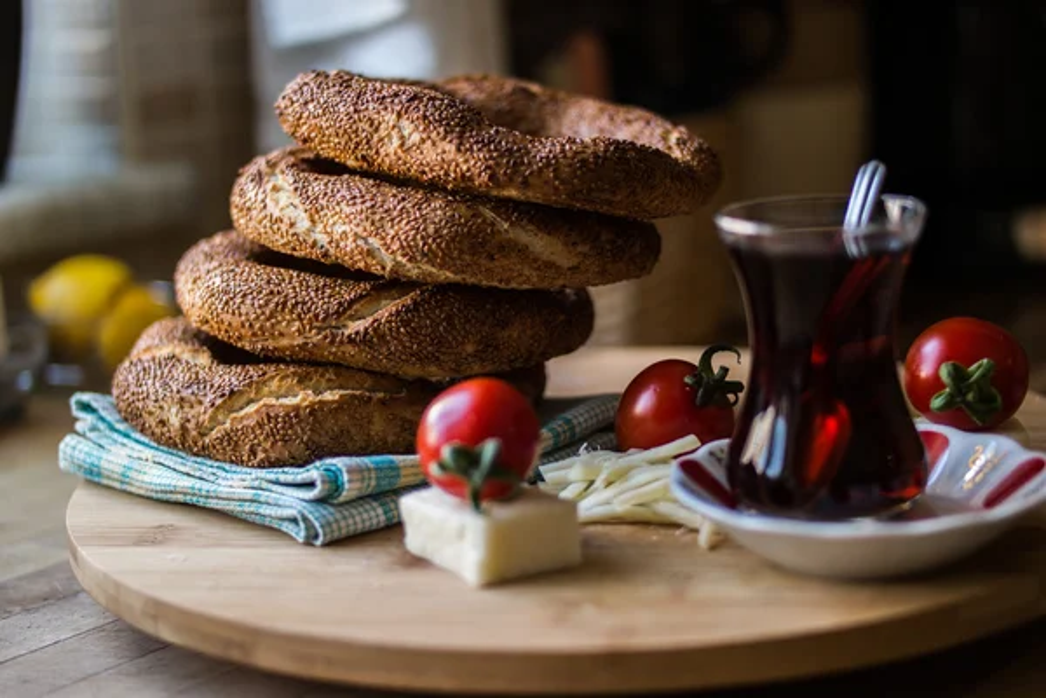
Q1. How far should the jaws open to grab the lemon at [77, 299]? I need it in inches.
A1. about 2.0 inches

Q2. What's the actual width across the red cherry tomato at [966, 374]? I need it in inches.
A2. about 1.6 inches

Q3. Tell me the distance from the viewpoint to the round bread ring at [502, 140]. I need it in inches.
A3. about 27.6 inches

